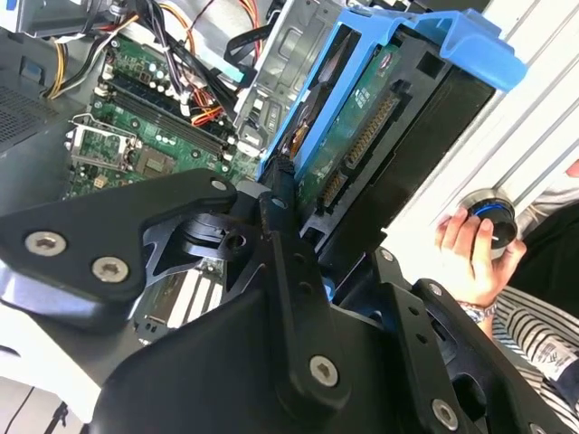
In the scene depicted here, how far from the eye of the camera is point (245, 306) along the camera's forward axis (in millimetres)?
77

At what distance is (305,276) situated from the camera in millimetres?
85

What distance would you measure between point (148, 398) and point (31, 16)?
0.291 meters

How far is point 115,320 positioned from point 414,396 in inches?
2.25

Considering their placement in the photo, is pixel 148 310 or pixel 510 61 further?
pixel 148 310

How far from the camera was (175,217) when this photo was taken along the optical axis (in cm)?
9.0

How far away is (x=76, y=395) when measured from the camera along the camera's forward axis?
0.061 m

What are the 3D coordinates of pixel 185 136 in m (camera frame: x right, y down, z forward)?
(-0.116, -0.090, 0.410)

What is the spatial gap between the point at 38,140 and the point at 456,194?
48.0cm

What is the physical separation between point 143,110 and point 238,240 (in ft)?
1.103

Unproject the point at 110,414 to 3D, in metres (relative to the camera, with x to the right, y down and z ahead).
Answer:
(-0.025, 0.028, 0.049)

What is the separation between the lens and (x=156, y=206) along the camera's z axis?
0.087 meters

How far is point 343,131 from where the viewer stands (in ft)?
0.407

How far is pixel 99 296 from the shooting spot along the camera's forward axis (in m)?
0.060

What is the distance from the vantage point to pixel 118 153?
0.425m

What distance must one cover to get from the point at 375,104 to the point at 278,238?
50 mm

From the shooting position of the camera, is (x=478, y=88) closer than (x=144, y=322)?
Yes

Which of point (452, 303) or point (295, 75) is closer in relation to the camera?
point (452, 303)

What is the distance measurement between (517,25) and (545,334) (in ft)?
1.852

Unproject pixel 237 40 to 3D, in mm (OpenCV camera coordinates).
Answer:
(-37, -128, 260)

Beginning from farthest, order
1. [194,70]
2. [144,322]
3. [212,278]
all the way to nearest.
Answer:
1. [212,278]
2. [144,322]
3. [194,70]

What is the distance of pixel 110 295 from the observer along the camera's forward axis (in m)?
0.061

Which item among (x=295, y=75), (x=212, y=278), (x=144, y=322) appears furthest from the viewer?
(x=212, y=278)
